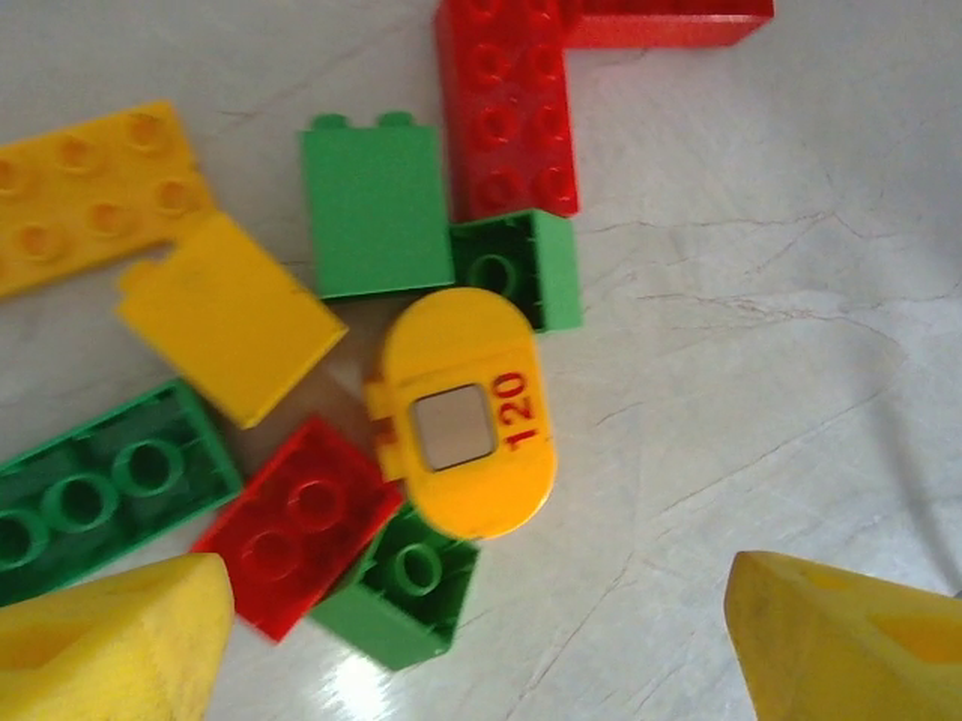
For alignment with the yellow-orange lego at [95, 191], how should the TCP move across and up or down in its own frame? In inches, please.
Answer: 3.6 in left, 1.9 in up
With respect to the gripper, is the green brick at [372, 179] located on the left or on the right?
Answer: Left
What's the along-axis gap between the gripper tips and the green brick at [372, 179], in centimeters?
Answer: 7.4 cm
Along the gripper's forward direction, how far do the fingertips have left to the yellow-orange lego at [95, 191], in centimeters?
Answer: 7.7 cm
